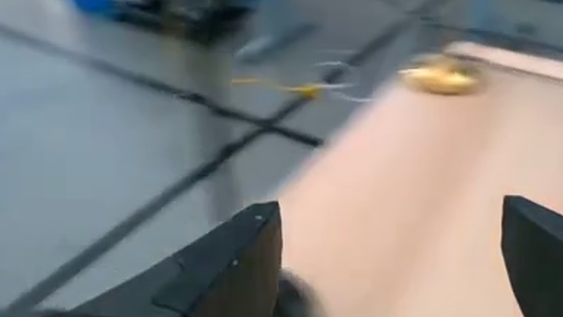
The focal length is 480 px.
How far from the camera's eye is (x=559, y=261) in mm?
76

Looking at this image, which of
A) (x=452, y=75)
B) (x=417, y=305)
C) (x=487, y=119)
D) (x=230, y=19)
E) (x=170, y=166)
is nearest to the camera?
(x=417, y=305)

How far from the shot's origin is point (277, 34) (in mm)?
2969

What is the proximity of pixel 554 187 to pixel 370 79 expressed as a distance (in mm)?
2367

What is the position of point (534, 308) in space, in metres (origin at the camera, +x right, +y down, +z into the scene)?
(0.048, 0.029, 0.086)

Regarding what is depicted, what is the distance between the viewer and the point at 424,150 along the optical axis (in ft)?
1.116

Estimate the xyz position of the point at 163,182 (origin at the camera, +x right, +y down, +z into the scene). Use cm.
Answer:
(-45.7, 9.3, 197.6)

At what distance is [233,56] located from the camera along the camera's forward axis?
291.7cm

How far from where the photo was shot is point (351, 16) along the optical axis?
3347 mm

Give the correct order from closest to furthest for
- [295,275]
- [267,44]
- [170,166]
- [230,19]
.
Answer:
[295,275], [170,166], [267,44], [230,19]

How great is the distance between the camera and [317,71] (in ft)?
8.897

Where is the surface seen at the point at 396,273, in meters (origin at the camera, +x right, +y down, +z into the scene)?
(0.063, 0.062, 0.253)

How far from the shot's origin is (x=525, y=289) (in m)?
0.089

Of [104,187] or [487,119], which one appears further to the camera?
[104,187]

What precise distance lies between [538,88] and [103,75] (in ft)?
8.826

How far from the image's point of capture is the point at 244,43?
3046 mm

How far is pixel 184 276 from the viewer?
0.072 metres

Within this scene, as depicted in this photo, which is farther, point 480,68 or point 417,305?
point 480,68

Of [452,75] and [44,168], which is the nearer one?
[452,75]

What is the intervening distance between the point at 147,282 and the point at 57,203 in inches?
79.51

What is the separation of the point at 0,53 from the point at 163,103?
1255mm

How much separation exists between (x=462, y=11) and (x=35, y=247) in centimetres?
301.4

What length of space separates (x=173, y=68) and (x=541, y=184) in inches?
105.71
